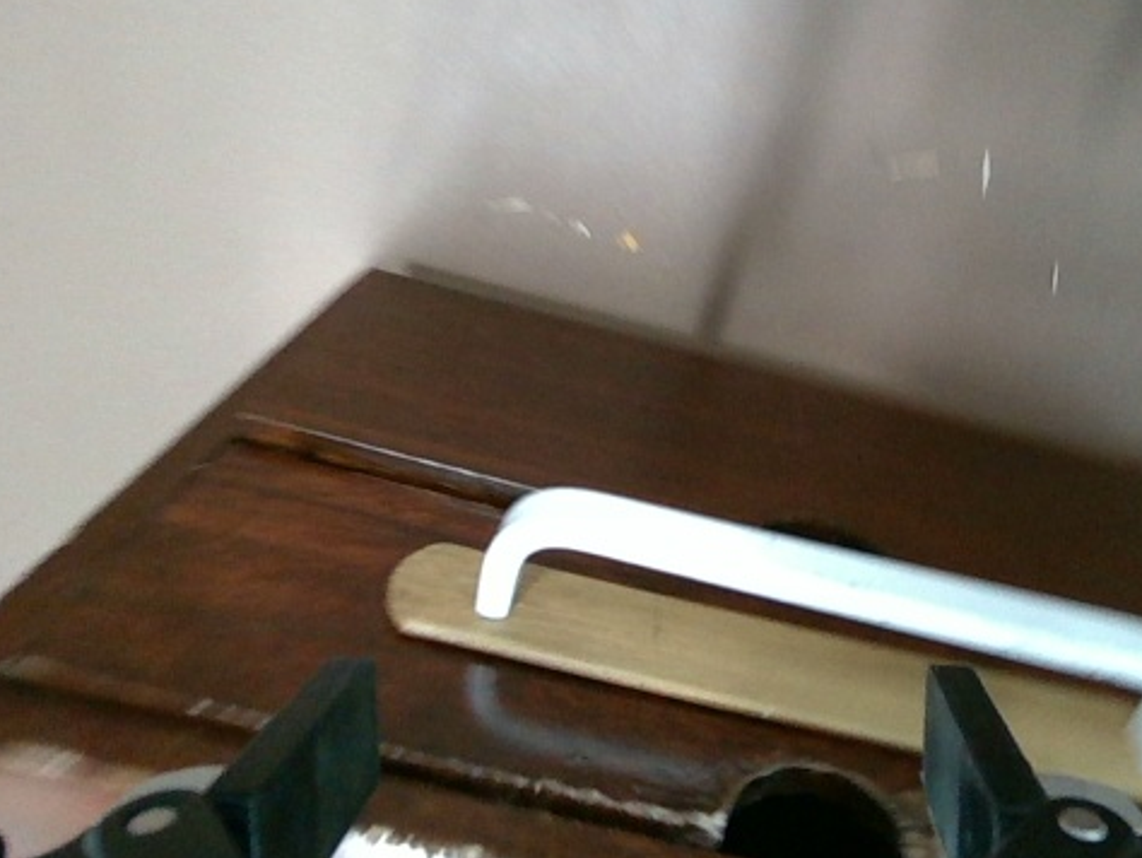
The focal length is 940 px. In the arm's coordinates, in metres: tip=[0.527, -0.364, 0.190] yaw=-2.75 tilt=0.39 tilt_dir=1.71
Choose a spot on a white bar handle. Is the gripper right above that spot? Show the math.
White bar handle: at (1058, 635)
Where the gripper would land: (678, 553)
Offset right in the picture ≈ 0.081 m
Offset up in the picture ≈ -0.017 m
Picture right, in the arm's axes = (cos(yaw), sin(yaw)) = (cos(-2.75), sin(-2.75)) = (-0.924, -0.382)
Picture up, in the arm's axes = (-sin(yaw), cos(yaw)) = (0.382, -0.924)
Move = offset right × picture right + offset up × picture up = 0.081 × (-0.924, -0.382) + (-0.017) × (0.382, -0.924) = (-0.081, -0.015) m
New position = tip + move = (0.527, -0.364) + (-0.081, -0.015) = (0.446, -0.379) m
Length of the move = √((-0.081)² + (-0.015)²) = 0.082 m
Lined up (within 0.02 m)? 0.082 ≥ 0.02, so no
